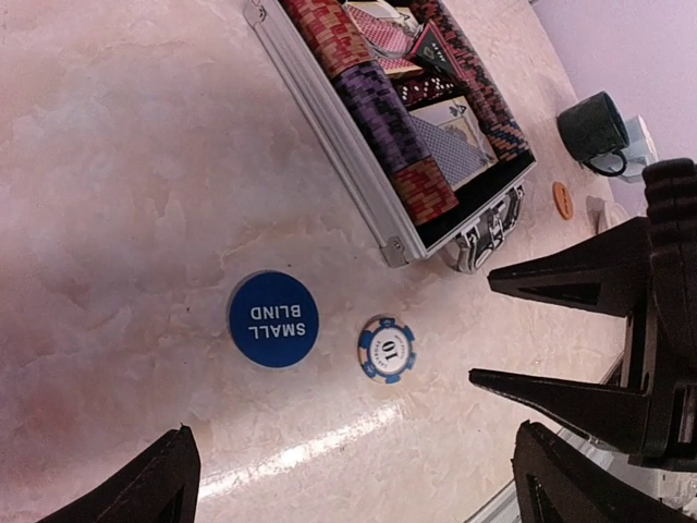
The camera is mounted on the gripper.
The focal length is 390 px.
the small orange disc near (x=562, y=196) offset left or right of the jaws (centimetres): right 26.4
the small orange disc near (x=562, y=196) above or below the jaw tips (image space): above
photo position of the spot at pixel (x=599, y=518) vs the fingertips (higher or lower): lower
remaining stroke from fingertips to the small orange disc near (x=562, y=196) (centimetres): 35.3
